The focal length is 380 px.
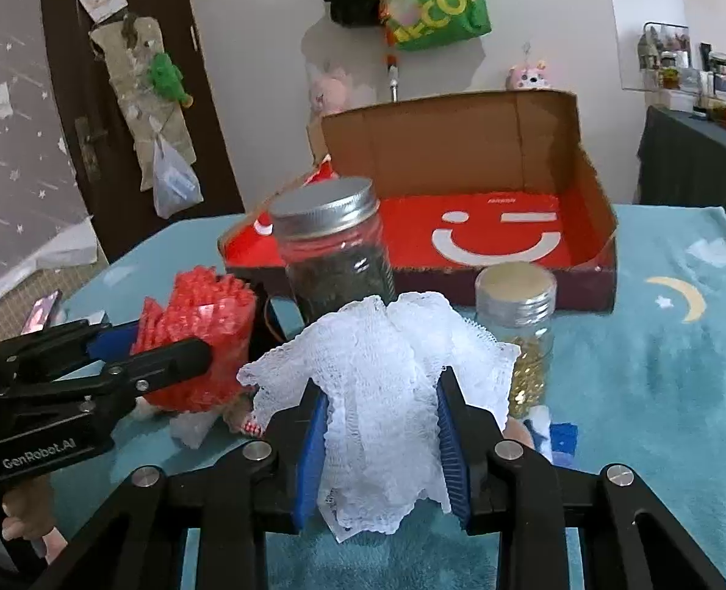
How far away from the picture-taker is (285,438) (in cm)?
8.1

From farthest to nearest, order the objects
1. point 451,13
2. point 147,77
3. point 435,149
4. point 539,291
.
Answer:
point 147,77 → point 451,13 → point 435,149 → point 539,291

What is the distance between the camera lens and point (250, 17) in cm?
127.1

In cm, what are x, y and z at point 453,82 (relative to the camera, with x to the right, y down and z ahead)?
(31.7, -75.7, 115.9)

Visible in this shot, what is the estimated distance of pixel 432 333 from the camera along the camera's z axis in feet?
0.389

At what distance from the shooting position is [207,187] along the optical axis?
5.358 feet

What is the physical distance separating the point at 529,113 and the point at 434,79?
0.961m

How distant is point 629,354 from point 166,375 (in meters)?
0.267

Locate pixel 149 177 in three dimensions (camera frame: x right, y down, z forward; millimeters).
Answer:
(-875, -467, 1307)

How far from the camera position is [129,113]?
3.766 ft

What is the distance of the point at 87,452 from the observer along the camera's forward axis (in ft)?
0.322

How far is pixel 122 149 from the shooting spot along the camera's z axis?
46.92 inches

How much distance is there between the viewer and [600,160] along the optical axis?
42.80 inches

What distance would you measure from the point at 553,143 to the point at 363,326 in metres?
0.422

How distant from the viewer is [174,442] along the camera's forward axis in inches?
8.96

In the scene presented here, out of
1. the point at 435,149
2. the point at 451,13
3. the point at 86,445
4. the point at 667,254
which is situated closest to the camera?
the point at 86,445

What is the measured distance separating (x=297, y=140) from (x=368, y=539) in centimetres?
163.9

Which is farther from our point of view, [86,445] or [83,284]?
[83,284]

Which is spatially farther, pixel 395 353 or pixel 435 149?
pixel 435 149

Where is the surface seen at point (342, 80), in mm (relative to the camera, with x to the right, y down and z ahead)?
(-86, -822, 1278)

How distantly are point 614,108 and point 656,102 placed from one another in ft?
0.553

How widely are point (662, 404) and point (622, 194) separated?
4.284 ft

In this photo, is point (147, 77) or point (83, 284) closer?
point (83, 284)
